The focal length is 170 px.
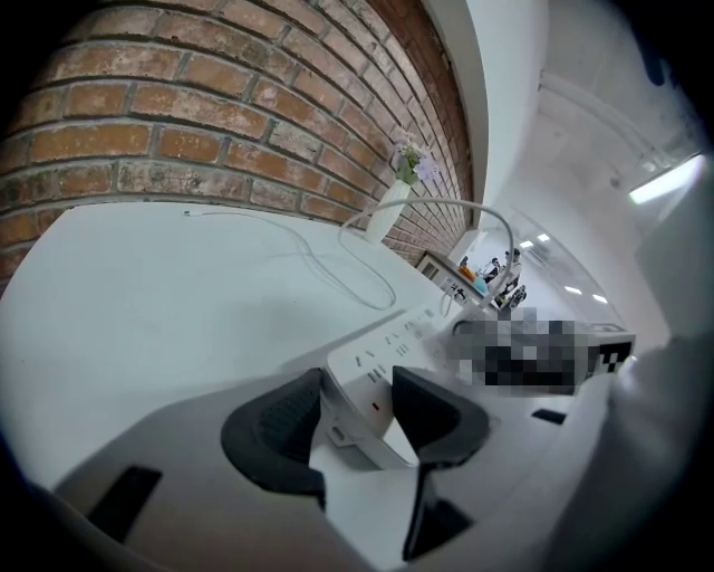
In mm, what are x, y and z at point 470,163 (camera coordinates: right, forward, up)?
(764, 873, 840)

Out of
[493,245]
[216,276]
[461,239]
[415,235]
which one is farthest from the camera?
[493,245]

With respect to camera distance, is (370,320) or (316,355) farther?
(370,320)

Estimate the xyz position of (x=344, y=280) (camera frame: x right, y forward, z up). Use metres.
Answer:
(-0.021, 0.257, 0.009)

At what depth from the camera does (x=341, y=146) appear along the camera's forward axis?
1.122ft

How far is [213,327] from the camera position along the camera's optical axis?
104 mm

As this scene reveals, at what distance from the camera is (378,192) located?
0.544 meters

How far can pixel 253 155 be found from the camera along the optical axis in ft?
0.780

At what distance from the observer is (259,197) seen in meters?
0.301

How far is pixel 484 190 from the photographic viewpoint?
1.064 metres

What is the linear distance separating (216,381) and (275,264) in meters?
0.155

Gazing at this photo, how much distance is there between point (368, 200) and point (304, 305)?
490 mm

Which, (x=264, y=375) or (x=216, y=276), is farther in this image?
(x=216, y=276)

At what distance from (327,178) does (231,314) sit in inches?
15.63

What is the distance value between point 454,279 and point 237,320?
157.7 cm

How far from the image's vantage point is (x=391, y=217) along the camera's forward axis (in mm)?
492

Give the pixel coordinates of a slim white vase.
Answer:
(385,212)

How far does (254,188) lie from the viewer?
0.282 m
